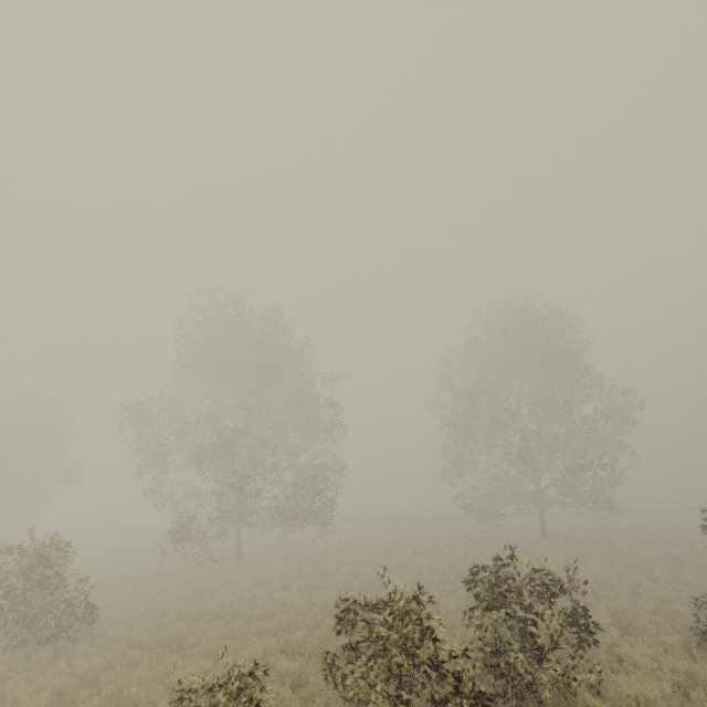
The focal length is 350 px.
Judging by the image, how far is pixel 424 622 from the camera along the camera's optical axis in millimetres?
6910

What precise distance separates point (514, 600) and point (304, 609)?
29.7 feet

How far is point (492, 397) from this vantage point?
27.2 m

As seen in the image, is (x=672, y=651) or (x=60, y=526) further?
(x=60, y=526)

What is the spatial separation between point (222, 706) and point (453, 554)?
20.3m

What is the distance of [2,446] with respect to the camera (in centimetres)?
2641

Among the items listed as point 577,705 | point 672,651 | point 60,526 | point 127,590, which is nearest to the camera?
point 577,705

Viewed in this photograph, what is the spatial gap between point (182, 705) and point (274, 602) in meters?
9.68

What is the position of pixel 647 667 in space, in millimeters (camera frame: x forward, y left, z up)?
(8719, -7261, -7752)

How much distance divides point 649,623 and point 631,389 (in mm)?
19003

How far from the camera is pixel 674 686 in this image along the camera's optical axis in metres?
8.23

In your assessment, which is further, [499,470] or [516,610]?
[499,470]

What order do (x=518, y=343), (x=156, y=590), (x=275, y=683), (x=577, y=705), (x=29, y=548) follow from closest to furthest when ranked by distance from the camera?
(x=577, y=705) < (x=275, y=683) < (x=29, y=548) < (x=156, y=590) < (x=518, y=343)

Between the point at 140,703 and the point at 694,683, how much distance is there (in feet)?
41.1

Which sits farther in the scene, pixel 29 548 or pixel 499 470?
pixel 499 470

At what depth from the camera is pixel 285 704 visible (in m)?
7.99

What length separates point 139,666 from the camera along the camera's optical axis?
9711mm

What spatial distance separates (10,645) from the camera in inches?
429

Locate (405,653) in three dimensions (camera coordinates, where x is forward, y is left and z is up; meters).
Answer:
(6.47, -0.96, -5.49)

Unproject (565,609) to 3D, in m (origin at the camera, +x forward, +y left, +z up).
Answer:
(7.78, -4.65, -5.63)

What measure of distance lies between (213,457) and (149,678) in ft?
35.9

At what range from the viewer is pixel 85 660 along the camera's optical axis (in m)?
10.0

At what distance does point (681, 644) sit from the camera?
9.81 m
